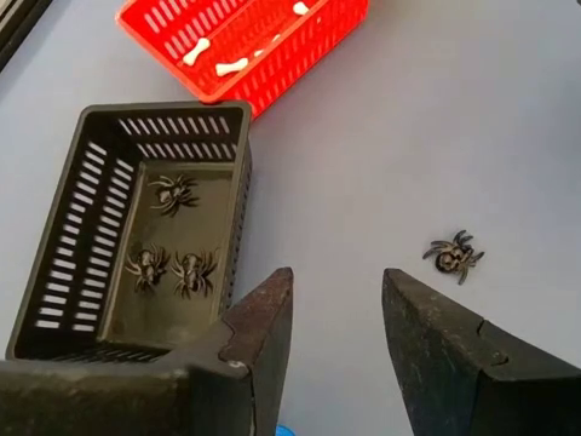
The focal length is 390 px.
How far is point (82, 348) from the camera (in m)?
0.23
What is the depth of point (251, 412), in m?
0.06
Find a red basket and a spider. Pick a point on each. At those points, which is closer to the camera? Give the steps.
Red basket: at (241, 24), depth ≈ 31.1 cm
Spider: at (456, 259), depth ≈ 22.2 cm
Depths: 22.2 < 31.1
Answer: spider
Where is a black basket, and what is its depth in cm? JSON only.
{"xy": [96, 319], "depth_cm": 24.8}
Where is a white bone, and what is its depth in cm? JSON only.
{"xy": [203, 42], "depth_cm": 30.7}
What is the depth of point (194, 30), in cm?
30.3
